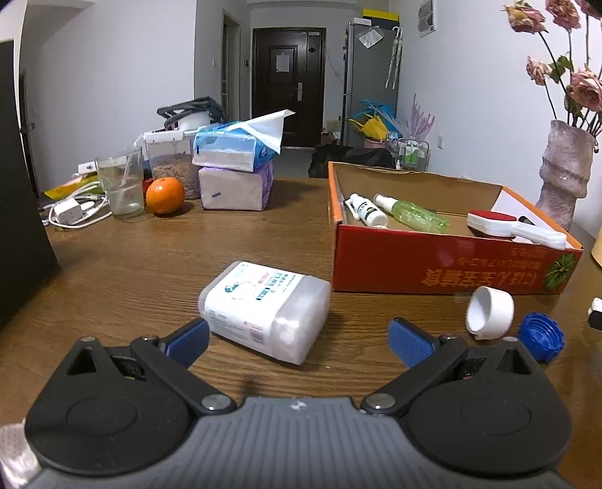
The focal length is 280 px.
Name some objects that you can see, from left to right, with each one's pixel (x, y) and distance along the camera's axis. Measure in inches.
1. clear drinking glass: [120, 176], 14.6 in
2. orange fruit: [166, 195], 15.3 in
3. white plastic container: [169, 153], 16.5 in
4. blue tissue pack: [215, 146], 14.8 in
5. purple tissue pack: [221, 189], 15.9 in
6. white plastic container: [280, 315], 7.0 in
7. white bottle: [361, 208], 15.1 in
8. red cardboard box: [398, 258], 9.3 in
9. green bottle: [417, 218], 14.4 in
10. red and white brush: [488, 223], 12.2 in
11. white tape roll: [490, 311], 7.2 in

